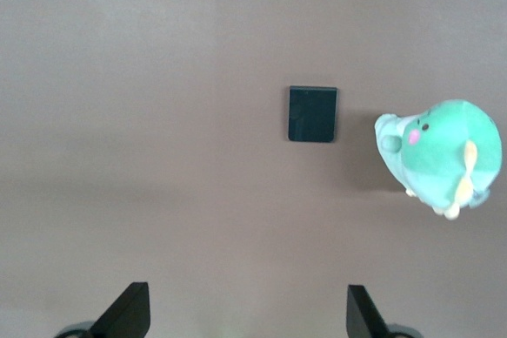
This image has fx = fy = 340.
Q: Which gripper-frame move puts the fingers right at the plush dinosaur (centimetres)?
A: Move 19.3 cm to the right, 5.6 cm up and 20.0 cm forward.
